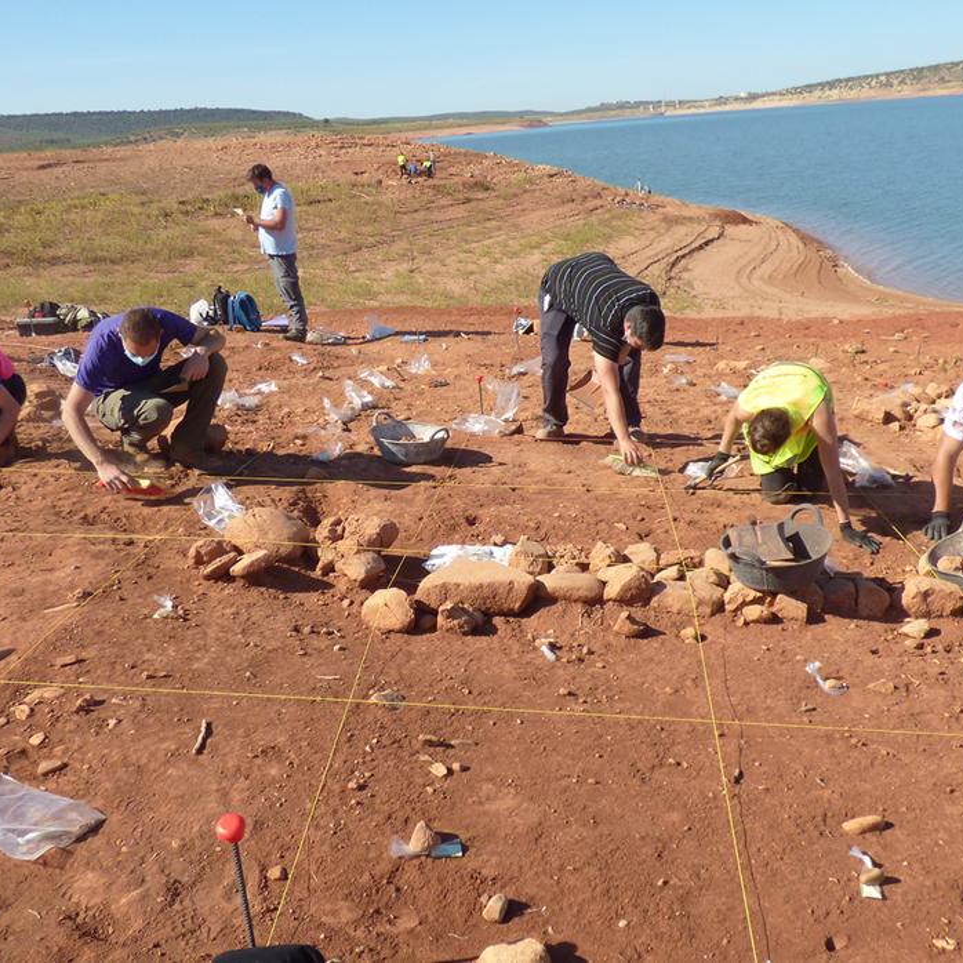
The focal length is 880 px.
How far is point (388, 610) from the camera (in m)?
3.803
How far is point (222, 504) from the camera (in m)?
4.762
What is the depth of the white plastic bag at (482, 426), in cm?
638.7
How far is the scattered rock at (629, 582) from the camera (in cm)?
398.8
